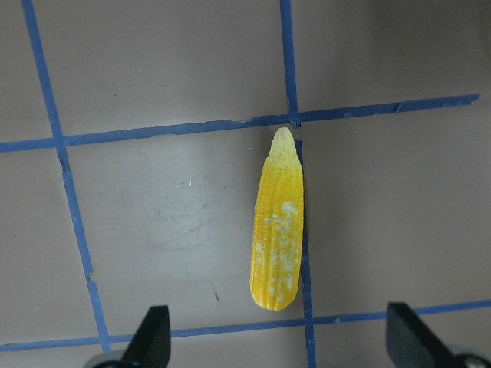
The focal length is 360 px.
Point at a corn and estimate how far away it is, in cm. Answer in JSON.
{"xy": [278, 216], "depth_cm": 33.5}
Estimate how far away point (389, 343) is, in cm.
14.3
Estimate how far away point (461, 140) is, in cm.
36.4
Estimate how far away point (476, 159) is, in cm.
36.9
